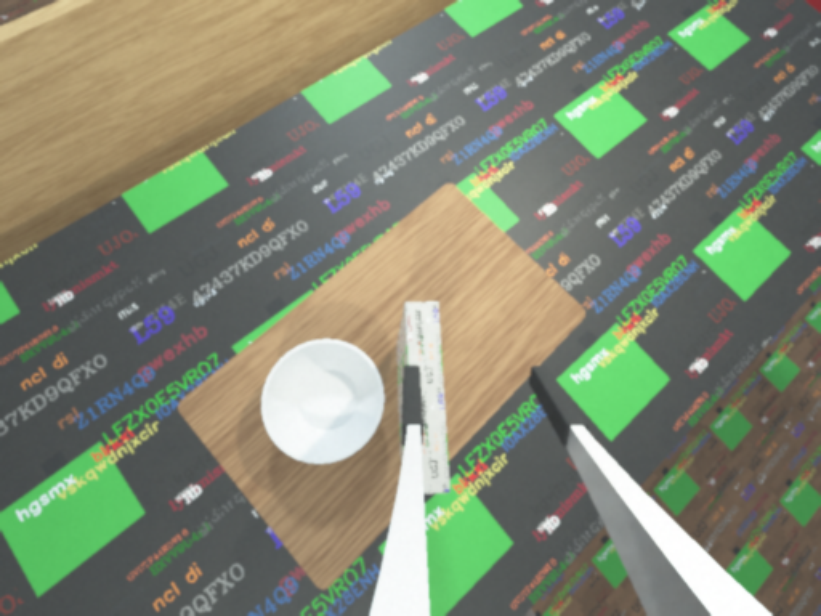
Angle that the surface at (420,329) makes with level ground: 0 deg
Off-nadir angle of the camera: 15 deg
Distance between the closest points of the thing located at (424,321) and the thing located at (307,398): 1.7 centimeters
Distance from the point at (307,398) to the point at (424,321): 22.2 centimeters
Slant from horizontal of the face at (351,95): 0 deg
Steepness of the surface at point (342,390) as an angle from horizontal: 0 deg
